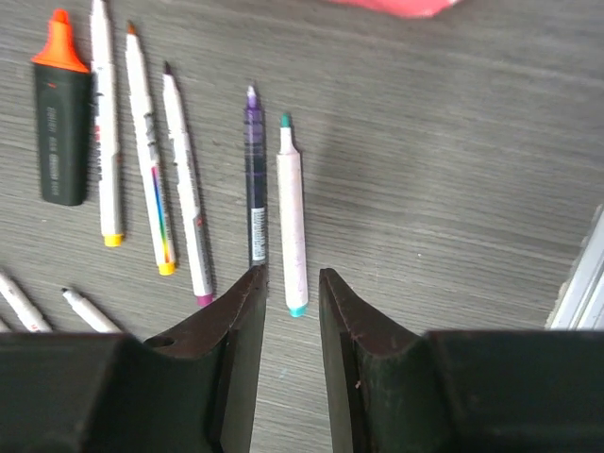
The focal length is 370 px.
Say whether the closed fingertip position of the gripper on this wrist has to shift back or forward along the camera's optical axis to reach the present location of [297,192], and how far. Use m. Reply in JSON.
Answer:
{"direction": "forward", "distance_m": 0.048}

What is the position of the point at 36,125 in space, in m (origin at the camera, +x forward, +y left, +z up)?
(0.208, 0.148, 0.059)

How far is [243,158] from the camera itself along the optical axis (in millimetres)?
202

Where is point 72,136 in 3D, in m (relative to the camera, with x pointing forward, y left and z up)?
(0.195, 0.119, 0.050)

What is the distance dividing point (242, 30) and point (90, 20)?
0.080 metres

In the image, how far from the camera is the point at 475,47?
0.177m

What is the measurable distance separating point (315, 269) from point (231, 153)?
0.081 m

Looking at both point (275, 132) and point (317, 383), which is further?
point (317, 383)

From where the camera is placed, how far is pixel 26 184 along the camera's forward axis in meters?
0.218

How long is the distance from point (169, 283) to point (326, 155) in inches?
4.82

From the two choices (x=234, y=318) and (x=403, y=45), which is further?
(x=403, y=45)

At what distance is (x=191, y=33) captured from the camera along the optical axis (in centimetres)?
18.7

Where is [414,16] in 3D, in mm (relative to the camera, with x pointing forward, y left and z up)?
(161, -52, 94)

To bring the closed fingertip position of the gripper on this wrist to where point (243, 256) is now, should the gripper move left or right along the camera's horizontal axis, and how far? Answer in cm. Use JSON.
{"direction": "left", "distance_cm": 2.9}

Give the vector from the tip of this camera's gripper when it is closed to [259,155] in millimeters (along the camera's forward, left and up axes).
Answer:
(45, 18, 57)

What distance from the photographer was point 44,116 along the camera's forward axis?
0.191 meters

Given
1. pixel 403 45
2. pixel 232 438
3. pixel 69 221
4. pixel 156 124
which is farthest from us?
pixel 69 221

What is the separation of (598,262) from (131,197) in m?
0.264

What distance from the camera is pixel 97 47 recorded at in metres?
0.186

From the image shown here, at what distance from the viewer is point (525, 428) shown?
2.9 centimetres

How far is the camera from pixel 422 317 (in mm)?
218

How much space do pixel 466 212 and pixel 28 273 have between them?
268mm

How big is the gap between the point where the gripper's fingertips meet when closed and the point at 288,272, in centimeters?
5.9

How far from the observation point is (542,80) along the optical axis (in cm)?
17.8

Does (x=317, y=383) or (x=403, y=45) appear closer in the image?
(x=403, y=45)

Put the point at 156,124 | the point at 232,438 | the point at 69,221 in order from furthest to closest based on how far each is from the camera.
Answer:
the point at 69,221 > the point at 156,124 > the point at 232,438

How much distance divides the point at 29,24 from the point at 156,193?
0.359 ft
